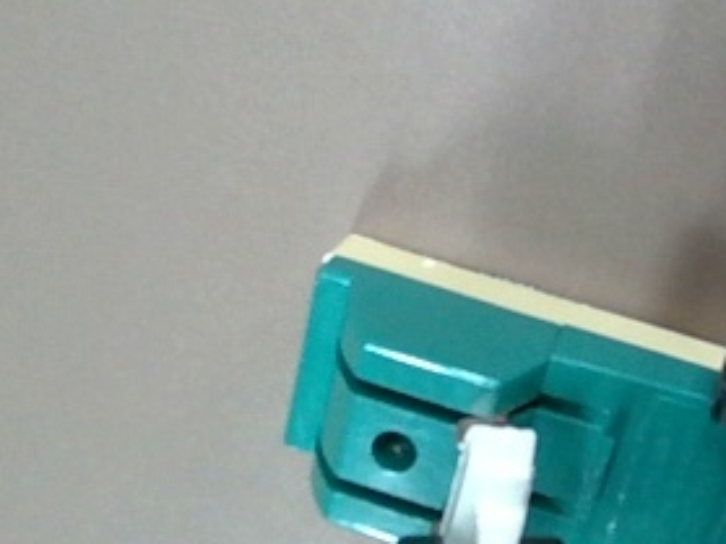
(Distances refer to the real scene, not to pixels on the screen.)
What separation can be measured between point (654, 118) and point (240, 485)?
142mm

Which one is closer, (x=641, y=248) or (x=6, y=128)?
(x=641, y=248)

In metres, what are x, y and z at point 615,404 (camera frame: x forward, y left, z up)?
(0.190, -0.049, -0.026)

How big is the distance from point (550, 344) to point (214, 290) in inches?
3.51

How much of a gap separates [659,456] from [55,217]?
6.10 inches

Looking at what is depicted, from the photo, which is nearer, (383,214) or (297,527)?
(383,214)

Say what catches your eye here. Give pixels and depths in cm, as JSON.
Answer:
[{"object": "load switch", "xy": [558, 448], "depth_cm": 19.3}]

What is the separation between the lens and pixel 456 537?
0.525ft

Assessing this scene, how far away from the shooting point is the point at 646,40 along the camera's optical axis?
0.645 ft

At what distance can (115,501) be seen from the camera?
0.929ft

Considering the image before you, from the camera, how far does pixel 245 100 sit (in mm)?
231

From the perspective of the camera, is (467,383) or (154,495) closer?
(467,383)

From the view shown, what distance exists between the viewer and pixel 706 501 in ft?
0.62

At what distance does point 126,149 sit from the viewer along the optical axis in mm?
245

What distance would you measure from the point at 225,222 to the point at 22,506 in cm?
10.8

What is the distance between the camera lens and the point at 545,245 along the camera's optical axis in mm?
219

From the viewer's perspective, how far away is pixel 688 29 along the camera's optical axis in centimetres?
19.3

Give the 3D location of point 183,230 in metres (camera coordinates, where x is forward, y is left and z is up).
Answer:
(0.248, 0.041, 0.010)
